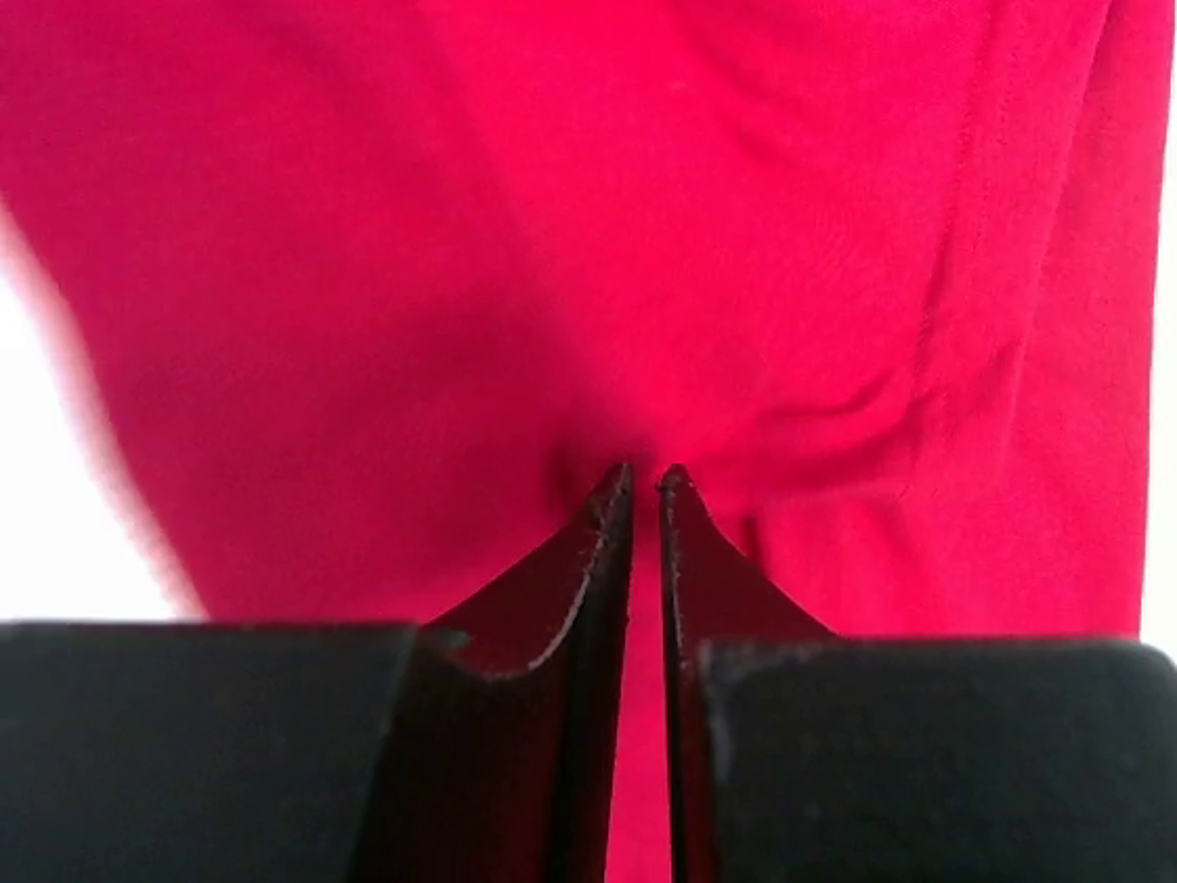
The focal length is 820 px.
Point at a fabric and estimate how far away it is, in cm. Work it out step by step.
Position in the image: (435, 196)
Edge pixels: (36, 255), (1152, 255)
Span in the image = 1152 - 36 = 1116 px
Real span ~ 20.5 cm
Depth = focal length * real span / span in the image = 820 * 20.5 / 1116 = 15.1 cm
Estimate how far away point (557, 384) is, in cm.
15.0
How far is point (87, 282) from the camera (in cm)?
12.5
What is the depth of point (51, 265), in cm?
12.2
